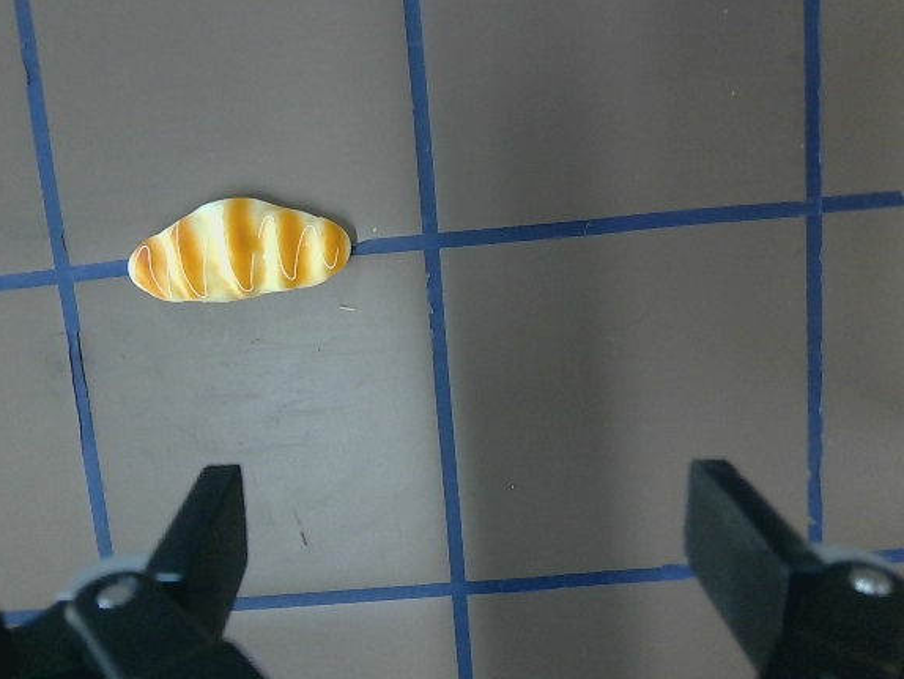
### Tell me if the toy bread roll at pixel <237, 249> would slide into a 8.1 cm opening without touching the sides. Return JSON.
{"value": true}

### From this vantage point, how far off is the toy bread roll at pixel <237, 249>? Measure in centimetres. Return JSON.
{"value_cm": 44.3}

